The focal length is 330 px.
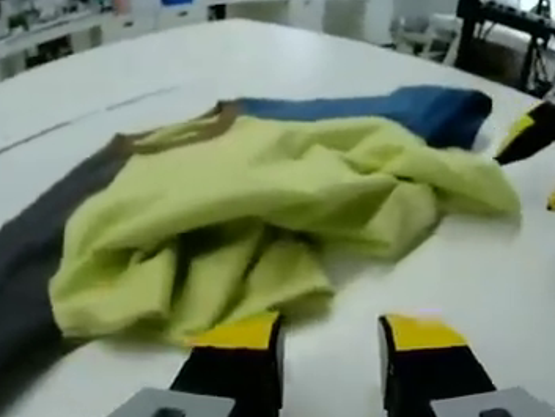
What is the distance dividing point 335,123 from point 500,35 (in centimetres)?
181.6

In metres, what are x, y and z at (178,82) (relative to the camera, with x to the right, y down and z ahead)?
(-0.150, -0.179, 0.450)

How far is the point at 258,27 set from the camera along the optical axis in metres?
0.81

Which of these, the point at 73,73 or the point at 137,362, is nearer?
the point at 137,362

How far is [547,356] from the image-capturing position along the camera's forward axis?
109mm

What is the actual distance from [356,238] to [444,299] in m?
0.06

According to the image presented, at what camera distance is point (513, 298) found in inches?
5.58

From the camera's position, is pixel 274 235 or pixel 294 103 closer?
pixel 274 235

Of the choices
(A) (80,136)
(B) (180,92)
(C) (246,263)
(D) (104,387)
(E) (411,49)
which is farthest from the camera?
(E) (411,49)

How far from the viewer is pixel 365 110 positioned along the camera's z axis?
12.74 inches

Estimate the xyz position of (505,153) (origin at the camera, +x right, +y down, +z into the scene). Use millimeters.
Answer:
(156, -36, 188)

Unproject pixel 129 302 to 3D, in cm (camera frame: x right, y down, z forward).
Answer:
(-7.2, 4.6, 14.5)

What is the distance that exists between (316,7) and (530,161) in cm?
306.3

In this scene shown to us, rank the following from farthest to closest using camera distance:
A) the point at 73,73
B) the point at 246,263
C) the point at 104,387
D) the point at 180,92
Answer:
the point at 73,73
the point at 180,92
the point at 246,263
the point at 104,387

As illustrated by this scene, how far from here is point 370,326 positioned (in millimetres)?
143

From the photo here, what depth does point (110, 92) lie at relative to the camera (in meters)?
0.44

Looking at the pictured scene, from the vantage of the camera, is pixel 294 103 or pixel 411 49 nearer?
pixel 294 103

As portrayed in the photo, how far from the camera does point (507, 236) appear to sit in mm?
179

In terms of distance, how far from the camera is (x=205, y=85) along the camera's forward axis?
428 millimetres

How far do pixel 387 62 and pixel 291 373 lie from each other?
53.6 cm

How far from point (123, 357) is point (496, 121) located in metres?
0.42

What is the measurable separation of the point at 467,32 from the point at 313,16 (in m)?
2.54

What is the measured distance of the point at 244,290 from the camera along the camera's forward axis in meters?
0.16
